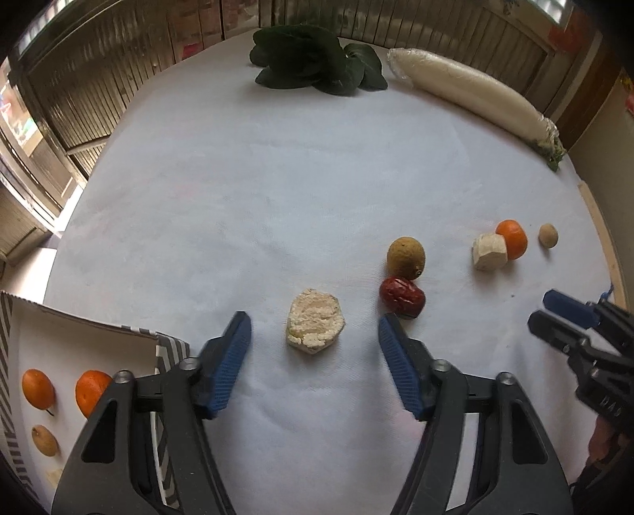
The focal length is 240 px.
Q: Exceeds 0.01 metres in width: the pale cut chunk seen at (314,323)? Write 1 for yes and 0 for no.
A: 1
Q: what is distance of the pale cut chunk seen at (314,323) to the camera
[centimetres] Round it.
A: I'd estimate 11 centimetres.
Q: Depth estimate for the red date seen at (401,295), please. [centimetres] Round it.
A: Somewhere near 12 centimetres.
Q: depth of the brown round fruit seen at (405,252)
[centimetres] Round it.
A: Around 13 centimetres.
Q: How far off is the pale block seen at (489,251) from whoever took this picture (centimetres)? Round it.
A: About 13 centimetres from the camera.
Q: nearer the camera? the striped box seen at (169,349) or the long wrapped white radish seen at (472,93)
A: I'd say the striped box.
